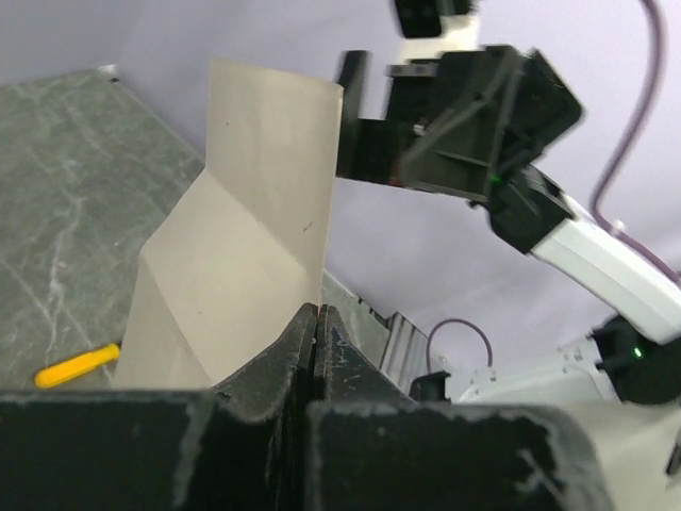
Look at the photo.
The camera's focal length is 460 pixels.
- If I'm looking through this camera, how far away is pixel <176, 136>?
- About 82 centimeters.
- From where this photo was taken, how far away is pixel <268, 401>?
- About 7 centimeters.
- For this image, determine the depth of pixel <128, 91>.
- About 81 centimeters.
- What's the camera depth reading for pixel <426, 301>?
- About 91 centimeters.
- Pixel <521, 114> or pixel <386, 302>, which one's closer?
- Pixel <521, 114>.
- Compute the depth of pixel <557, 217> in camera coordinates.
- About 41 centimeters.
